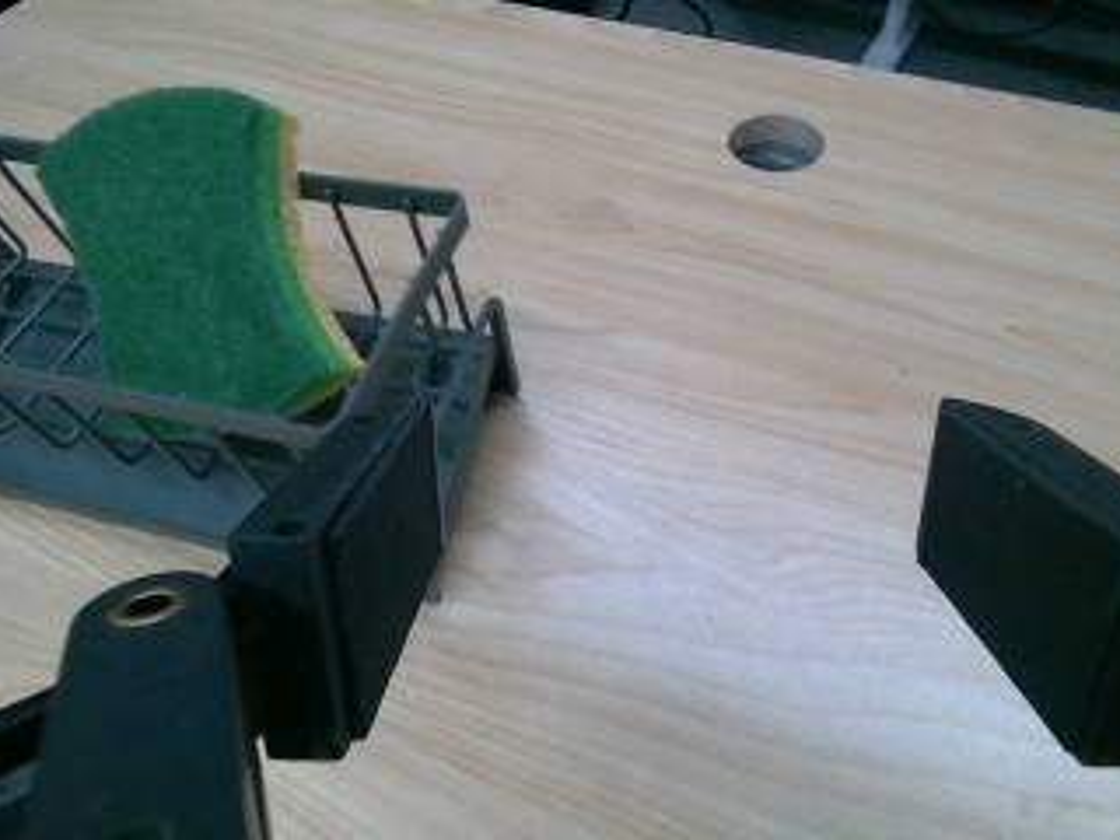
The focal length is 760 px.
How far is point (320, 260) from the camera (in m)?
0.36
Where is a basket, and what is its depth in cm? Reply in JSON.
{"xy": [8, 421], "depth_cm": 29.1}
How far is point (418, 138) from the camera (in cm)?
41.6
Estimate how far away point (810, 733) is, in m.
0.23
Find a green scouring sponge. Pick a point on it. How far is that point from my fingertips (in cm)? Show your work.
Where the fingertips would meet: pixel (678, 464), depth ≈ 11.2 cm
Green scouring sponge: pixel (169, 173), depth ≈ 21.8 cm
Ahead = object depth - fingertip depth = 21.8 - 11.2 = 10.6 cm
Right of the fingertips ≈ -13.8 cm
Down from the fingertips ≈ -7.8 cm
Straight-line distance = √(ahead² + right² + down²) = √(10.6² + (-13.8)² + (-7.8)²) = 19.1 cm
